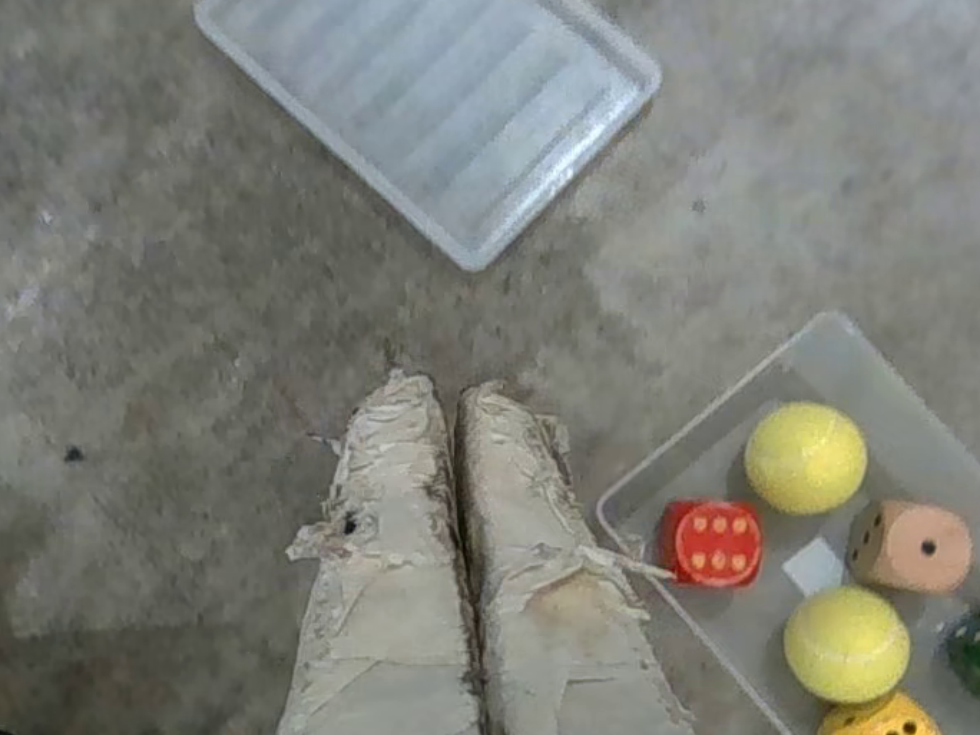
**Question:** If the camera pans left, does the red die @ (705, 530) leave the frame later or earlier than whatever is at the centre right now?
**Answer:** earlier

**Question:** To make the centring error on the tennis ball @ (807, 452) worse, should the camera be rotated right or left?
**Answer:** left

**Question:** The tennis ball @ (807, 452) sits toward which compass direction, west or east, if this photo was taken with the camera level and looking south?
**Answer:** west

